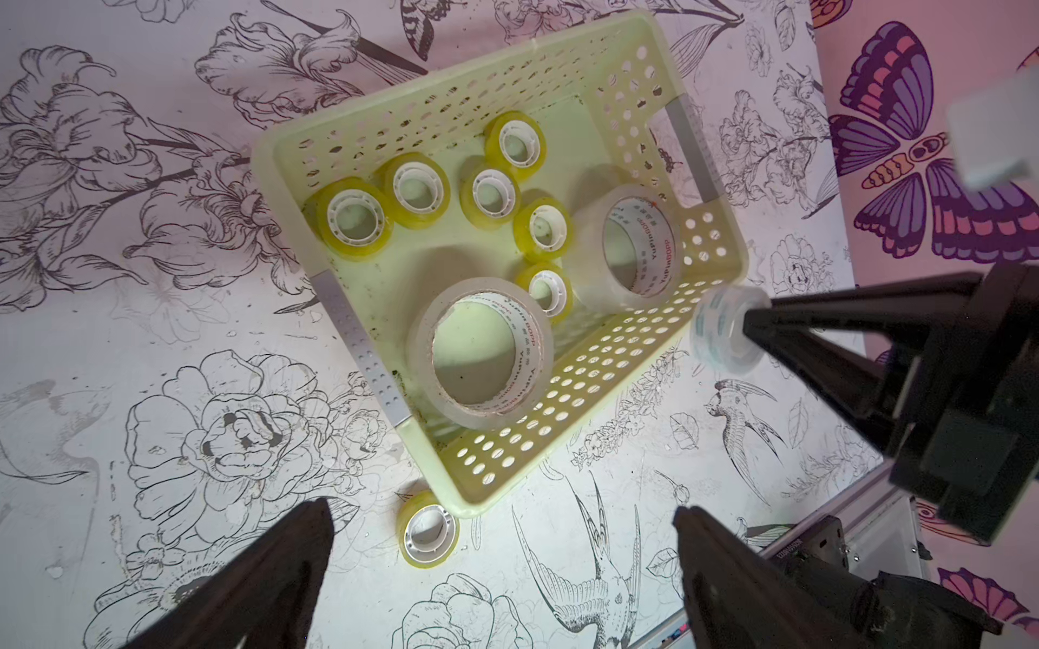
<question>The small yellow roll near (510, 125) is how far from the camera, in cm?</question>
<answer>About 29.2 cm.</answer>
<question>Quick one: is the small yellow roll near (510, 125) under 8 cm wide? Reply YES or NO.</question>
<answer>YES</answer>
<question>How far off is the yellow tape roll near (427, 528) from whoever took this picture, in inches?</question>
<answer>Maybe 10.4 in.</answer>
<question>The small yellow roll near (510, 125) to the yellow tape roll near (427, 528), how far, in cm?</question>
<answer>Somewhere around 29.5 cm.</answer>
